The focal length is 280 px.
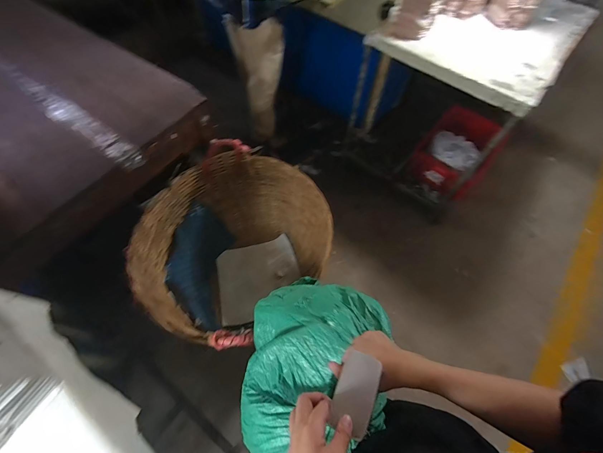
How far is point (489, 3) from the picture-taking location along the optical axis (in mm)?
1389

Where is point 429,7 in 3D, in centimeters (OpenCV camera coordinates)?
(54.6, -93.4, 118.9)

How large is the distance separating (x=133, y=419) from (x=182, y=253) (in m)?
0.766

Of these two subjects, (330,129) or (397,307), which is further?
(330,129)

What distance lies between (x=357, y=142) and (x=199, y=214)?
1.167 m

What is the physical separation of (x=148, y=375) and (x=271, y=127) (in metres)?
1.501

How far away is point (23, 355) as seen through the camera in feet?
1.875

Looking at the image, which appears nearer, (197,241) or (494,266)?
(197,241)

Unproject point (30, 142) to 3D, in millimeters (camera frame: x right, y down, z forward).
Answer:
(-979, -304, 1006)

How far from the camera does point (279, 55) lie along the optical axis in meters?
1.482

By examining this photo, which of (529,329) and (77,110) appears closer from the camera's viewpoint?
(77,110)

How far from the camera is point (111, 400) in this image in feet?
1.941

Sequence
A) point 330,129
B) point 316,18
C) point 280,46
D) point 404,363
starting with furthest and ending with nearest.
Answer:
point 330,129 → point 316,18 → point 280,46 → point 404,363

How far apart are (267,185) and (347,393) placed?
1096mm

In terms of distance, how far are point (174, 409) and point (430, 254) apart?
1.496m

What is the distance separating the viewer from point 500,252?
1.897 m

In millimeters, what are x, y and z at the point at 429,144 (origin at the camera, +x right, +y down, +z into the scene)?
(891, -571, 1945)

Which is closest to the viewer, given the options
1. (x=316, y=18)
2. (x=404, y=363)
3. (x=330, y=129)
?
(x=404, y=363)

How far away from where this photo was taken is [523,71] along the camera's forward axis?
1224 millimetres

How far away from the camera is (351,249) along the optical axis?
5.172ft

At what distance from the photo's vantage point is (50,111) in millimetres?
1034

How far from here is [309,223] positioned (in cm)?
134.5

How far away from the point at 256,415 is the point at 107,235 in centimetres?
108.3
